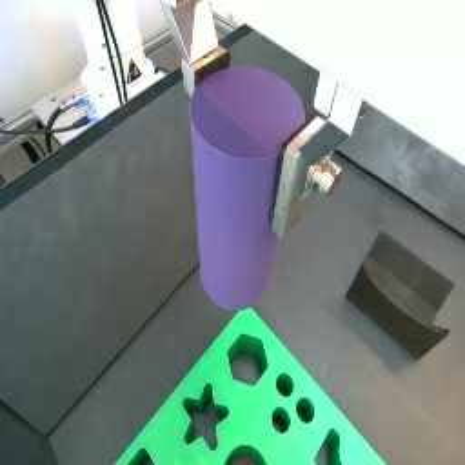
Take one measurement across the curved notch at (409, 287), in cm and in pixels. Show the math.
Actual span ≈ 11.4 cm
Edges: (378, 324), (429, 265)
Span in pixels = √((429 - 378)² + (324 - 265)²) = 78 px
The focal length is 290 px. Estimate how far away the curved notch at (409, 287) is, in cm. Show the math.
Distance = focal length × actual span / span in pixels = 290 × 11.4 / 78 = 42.4 cm
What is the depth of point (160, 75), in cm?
68.0
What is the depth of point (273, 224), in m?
0.139
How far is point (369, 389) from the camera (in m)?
0.398
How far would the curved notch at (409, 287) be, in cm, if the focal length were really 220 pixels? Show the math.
Distance = focal length × actual span / span in pixels = 220 × 11.4 / 78 = 32.2 cm
